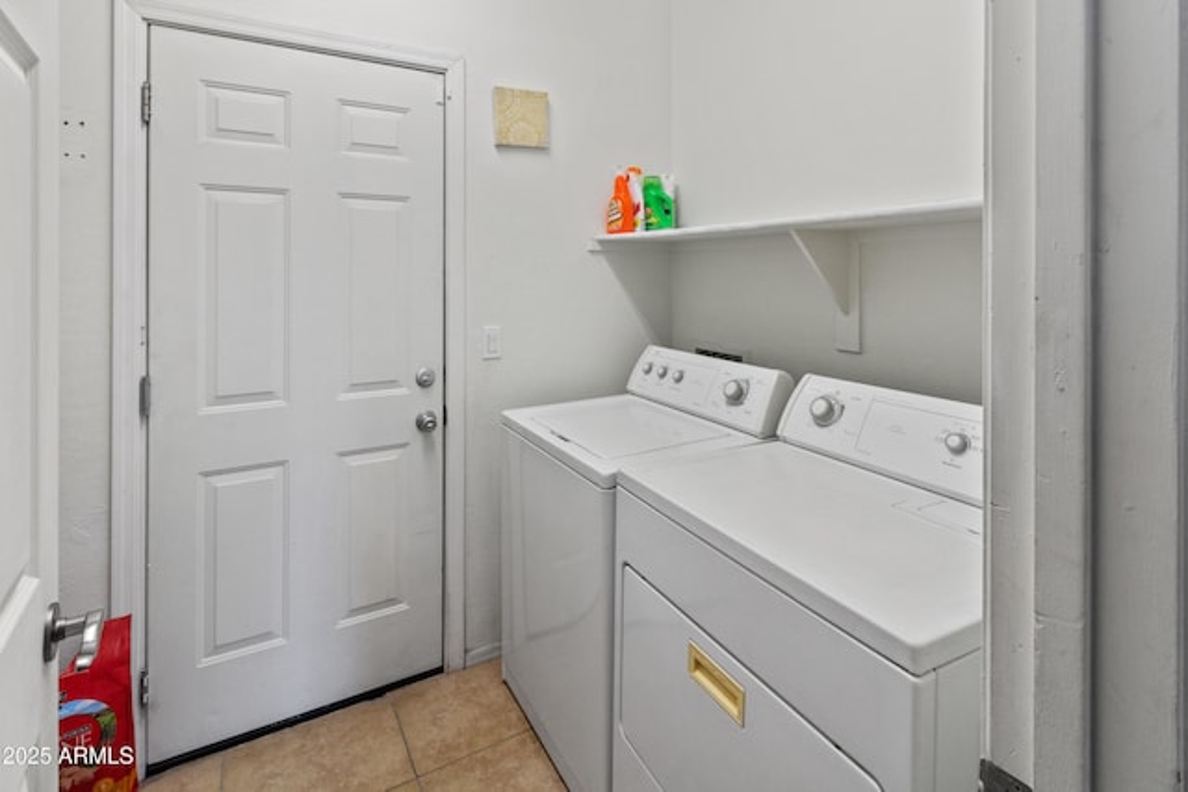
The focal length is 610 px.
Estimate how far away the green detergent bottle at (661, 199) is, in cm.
227.9
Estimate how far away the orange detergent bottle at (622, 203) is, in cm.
225.8
